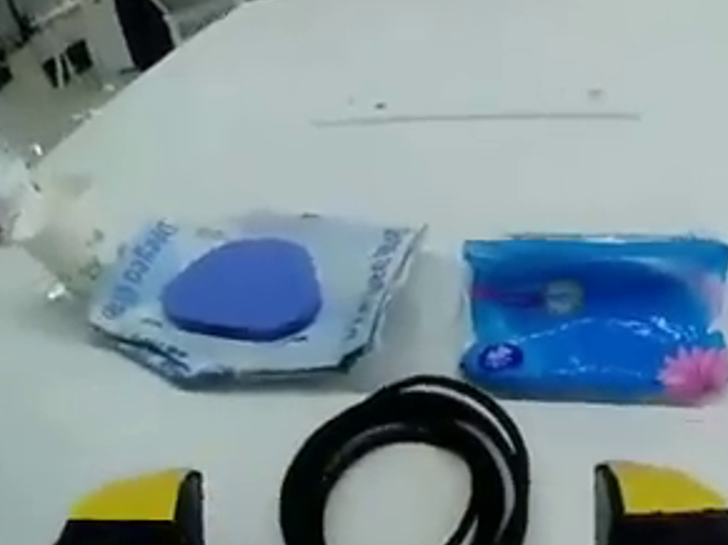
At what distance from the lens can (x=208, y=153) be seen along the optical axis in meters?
0.494

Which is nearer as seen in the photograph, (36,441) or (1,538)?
(1,538)

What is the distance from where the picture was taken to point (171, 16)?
2.670m

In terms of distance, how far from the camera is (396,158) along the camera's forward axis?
0.403 meters

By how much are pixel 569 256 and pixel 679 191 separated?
0.139m

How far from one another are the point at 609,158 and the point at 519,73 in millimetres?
171

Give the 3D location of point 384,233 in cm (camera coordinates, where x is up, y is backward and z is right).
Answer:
(2.3, -31.1, 1.2)

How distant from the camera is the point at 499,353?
0.766ft

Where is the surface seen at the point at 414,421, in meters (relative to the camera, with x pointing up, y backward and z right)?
(-0.066, -0.227, 0.022)

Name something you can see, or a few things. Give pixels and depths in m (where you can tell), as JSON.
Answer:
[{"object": "cable", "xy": [411, 503]}, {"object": "pouch", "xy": [251, 293], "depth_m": 0.306}]

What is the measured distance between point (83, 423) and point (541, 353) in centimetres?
26.1

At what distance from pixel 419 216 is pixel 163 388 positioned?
19.3 centimetres

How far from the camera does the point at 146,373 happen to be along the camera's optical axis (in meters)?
0.298

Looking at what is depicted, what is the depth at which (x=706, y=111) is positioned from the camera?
356 millimetres

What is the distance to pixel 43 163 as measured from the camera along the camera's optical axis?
634 mm

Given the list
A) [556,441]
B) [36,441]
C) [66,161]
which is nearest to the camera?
[556,441]

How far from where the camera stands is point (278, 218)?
1.146ft

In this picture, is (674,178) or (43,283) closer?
(674,178)
